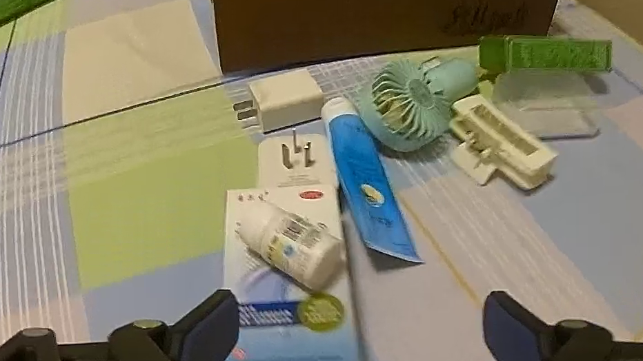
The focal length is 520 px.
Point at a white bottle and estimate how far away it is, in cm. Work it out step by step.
Location: (294, 243)
Opposite edges: (270, 265), (303, 217)
Apparent span = √((303 − 270)² + (265 − 217)²) = 58 px
Actual span ≈ 2.8 cm
Depth = focal length × actual span / apparent span = 520 × 2.8 / 58 = 25.1 cm
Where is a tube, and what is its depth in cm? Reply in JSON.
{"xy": [370, 184], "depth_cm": 33.9}
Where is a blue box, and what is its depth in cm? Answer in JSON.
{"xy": [294, 322], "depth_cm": 23.5}
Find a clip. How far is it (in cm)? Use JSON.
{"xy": [504, 147], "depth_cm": 35.3}
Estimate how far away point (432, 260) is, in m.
0.32
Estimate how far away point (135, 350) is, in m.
0.09
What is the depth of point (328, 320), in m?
0.24
